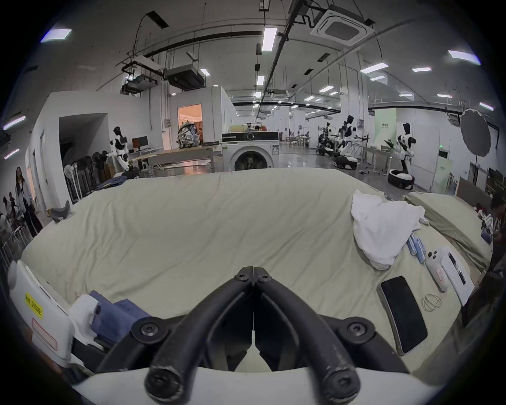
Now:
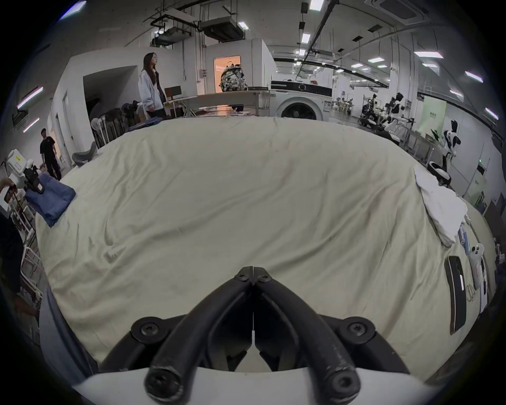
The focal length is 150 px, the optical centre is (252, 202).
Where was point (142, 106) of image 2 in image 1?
[111, 158]
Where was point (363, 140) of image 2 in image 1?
[301, 182]
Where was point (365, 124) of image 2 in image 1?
[323, 153]
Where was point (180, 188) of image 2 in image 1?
[134, 256]
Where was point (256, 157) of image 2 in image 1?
[191, 225]
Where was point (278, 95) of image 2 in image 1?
[230, 147]
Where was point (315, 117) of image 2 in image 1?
[265, 162]
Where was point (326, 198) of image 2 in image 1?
[237, 257]
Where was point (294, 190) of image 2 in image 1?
[212, 254]
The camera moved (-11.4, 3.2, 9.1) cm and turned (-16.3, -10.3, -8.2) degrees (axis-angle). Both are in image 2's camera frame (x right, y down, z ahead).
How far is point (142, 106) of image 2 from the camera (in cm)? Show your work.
Match in image 1: (111, 158)
Lens distortion: too large to triangulate
Estimated depth ≈ 327.0 cm
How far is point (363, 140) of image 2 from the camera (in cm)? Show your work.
Match in image 1: (301, 182)
Lens distortion: too large to triangulate
Estimated depth ≈ 52.2 cm
